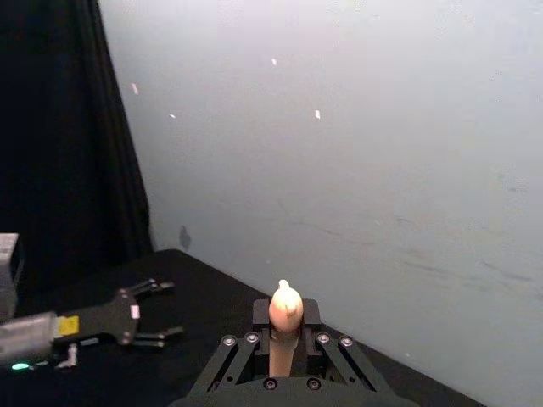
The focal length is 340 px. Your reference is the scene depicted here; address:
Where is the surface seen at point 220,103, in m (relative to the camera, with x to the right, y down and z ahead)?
(-0.096, -0.195, 0.644)

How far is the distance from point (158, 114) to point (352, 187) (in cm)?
57.0

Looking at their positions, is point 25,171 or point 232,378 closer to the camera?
point 232,378

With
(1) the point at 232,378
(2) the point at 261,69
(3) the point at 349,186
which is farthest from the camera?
(2) the point at 261,69

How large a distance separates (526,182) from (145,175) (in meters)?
0.912

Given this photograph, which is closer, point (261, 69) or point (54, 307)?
point (261, 69)

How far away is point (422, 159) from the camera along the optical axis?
0.395 metres

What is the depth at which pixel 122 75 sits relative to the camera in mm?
921

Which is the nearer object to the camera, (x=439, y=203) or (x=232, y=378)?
(x=232, y=378)

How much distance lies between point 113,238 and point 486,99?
1.012m

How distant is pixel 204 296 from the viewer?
27.63 inches

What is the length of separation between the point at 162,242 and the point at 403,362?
766 millimetres

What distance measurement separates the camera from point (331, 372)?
0.411 feet

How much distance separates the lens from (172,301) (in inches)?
27.47

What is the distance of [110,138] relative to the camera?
95.1 centimetres

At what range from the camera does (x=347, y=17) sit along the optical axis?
41.5 cm

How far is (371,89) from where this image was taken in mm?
418

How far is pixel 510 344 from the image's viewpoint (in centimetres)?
37.7

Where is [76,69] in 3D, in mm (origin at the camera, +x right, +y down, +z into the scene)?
(-531, -369, 910)

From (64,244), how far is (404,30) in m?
0.982

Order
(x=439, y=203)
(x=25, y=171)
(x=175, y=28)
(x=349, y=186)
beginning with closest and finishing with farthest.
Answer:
1. (x=439, y=203)
2. (x=349, y=186)
3. (x=175, y=28)
4. (x=25, y=171)

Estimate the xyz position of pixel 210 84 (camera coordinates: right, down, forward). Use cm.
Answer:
(-11.5, -23.4, 65.1)

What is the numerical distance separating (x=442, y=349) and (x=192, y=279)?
1.748 ft
